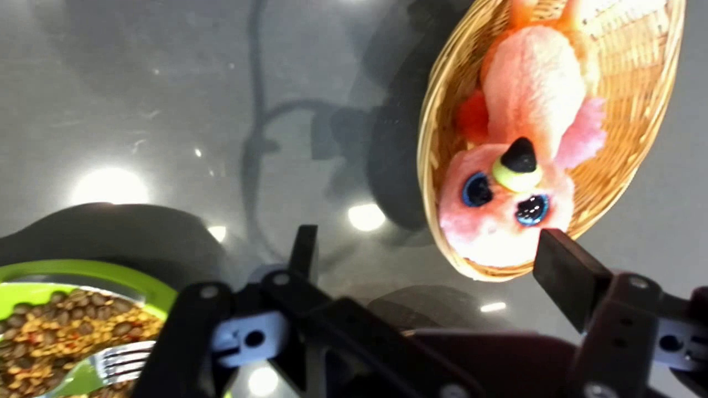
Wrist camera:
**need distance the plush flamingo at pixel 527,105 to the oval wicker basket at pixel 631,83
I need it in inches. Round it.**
5 inches

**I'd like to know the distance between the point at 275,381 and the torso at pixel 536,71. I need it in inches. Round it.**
12 inches

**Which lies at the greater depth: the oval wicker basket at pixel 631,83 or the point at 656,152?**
the point at 656,152

